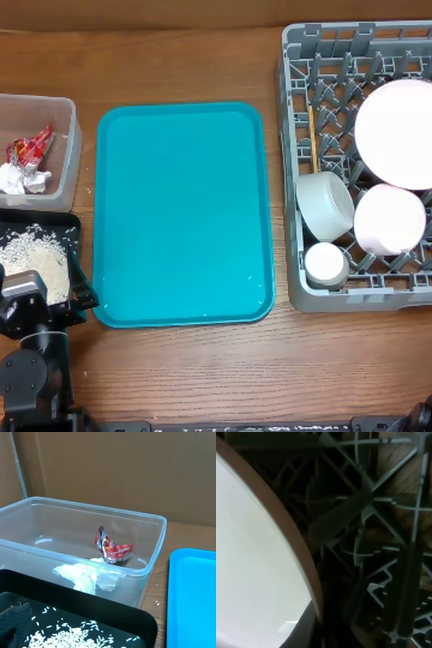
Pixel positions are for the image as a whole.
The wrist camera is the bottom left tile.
Q: Where is the rice near (x=70, y=635) vertically relative to where my hand is pointing, in the wrist camera image in cm?
A: Down 15.8cm
Q: So is the tissue near (x=83, y=576) left of the fingers, or right of them?
A: Left
Q: The gripper tips — how far from the wrapper near (x=111, y=549) in cm?
A: 24.1cm
Q: Side of the rice near (x=70, y=635) with respect to the end effector: left or right?
A: Left
Q: What's the forward offset of the rice near (x=70, y=635) from the fingertips along the tool axis in cm?
A: 10.7cm
Q: Going 32cm along the direction the fingers point: short of the tissue near (x=83, y=576) still? Answer yes or no.
A: No
